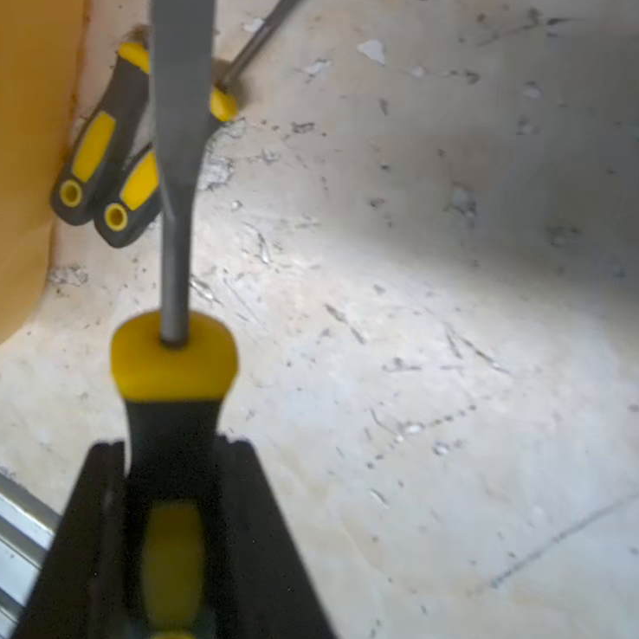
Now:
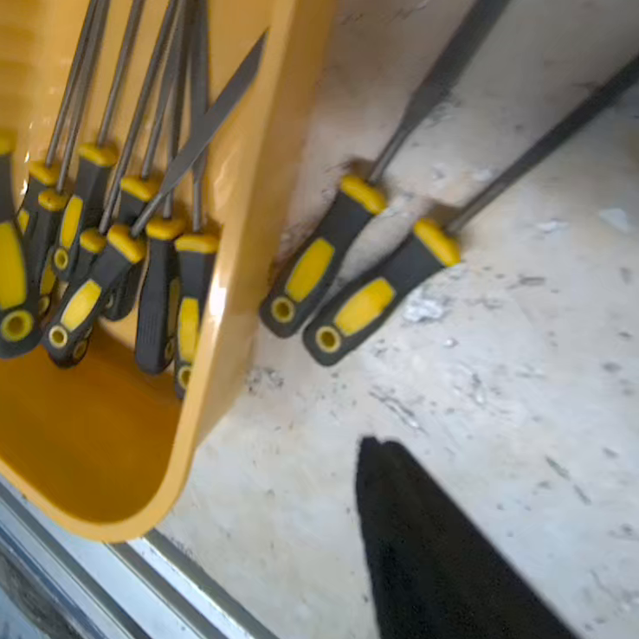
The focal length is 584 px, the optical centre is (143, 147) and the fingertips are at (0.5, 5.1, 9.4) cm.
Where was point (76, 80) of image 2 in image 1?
out of view
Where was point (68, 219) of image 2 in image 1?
out of view
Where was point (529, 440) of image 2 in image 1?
[310, 291]
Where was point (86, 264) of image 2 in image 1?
out of view
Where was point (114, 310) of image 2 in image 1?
out of view
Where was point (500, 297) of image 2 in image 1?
[276, 149]
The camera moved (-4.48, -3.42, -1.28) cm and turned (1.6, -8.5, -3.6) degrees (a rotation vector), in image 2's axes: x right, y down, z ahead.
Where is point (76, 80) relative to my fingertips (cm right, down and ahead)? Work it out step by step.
Match in image 1: out of view, so can't triangulate
Depth by eye ≈ 26.5 cm
Right of the camera = (x − centre x) × depth ÷ focal length = (76 − 143) × 26.5 ÷ 584 = -3.0 cm
Down from the camera = (y − centre y) × depth ÷ focal length = (80 − 147) × 26.5 ÷ 584 = -3.0 cm
Offset = (right, down, depth) − fingertips = (-3.0, -3.0, 26.5) − (0.5, 5.1, 9.4) = (-3.5, -8.1, 17.1) cm
Between the fingers? no
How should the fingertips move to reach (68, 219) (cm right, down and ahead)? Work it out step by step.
Match in image 1: out of view, so can't triangulate
Depth by eye ≈ 25.8 cm
Right of the camera ≈ -3.3 cm
Down from the camera ≈ 3.0 cm
Offset = (right, down, depth) − fingertips = (-3.3, 3.0, 25.8) − (0.5, 5.1, 9.4) = (-3.8, -2.1, 16.4) cm
Between the fingers? no
